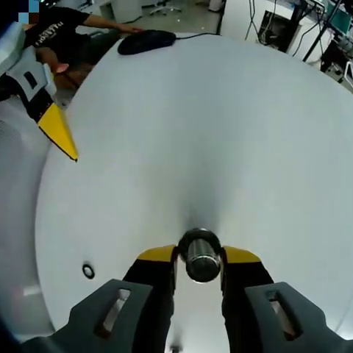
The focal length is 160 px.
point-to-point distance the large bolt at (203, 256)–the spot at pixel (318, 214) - 16.0 centimeters
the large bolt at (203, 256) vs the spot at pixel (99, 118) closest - the large bolt at (203, 256)
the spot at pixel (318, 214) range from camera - 12.2 centimeters
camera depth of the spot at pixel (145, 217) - 14.5 centimeters
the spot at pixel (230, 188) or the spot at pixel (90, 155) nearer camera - the spot at pixel (230, 188)
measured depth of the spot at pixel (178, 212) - 14.2 centimeters
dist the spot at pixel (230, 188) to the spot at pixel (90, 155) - 16.3 centimeters
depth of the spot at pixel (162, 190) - 14.9 centimeters
